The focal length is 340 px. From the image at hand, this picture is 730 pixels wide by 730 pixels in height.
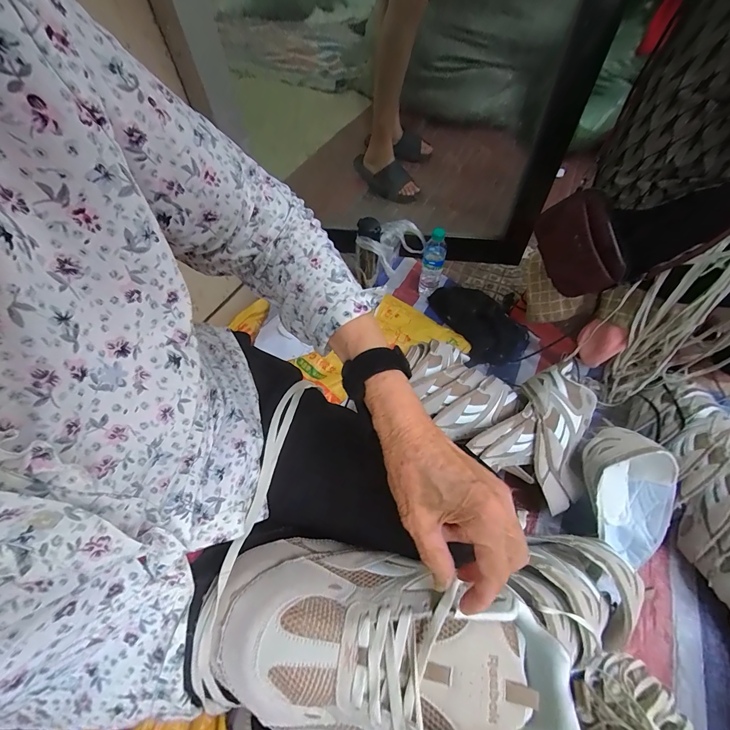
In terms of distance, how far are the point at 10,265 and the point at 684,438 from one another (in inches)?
38.73

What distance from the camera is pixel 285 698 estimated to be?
23.9 cm

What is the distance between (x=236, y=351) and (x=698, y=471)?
2.826ft

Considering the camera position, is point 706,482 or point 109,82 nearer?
point 109,82

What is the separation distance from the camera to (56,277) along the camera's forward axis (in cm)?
16.7

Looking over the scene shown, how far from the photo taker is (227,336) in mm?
409

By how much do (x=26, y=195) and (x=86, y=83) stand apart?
0.195 ft

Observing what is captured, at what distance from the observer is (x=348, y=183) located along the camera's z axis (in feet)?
4.659

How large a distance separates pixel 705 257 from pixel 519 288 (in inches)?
20.61

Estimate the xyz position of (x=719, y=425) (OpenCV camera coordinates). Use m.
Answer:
(0.716, 0.121, 0.679)

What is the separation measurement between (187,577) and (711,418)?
94.8 centimetres

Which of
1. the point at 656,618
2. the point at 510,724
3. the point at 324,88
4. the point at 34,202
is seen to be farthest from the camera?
the point at 324,88

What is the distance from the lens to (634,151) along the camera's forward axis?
24.09 inches

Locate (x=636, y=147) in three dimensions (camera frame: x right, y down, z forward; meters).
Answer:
(0.491, -0.393, 0.608)

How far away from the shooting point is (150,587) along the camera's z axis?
0.236m

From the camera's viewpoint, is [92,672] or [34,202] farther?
[92,672]

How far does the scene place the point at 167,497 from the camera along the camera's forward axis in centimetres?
24.3

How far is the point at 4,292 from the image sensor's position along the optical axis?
14.3 centimetres

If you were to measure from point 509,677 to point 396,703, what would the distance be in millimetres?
86

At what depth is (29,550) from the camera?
17.2cm

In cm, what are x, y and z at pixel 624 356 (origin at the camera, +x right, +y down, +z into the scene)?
(60.6, -1.9, 78.5)

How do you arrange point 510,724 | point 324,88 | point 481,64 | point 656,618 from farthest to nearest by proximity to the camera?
point 324,88
point 481,64
point 656,618
point 510,724

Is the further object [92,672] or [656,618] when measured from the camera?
[656,618]
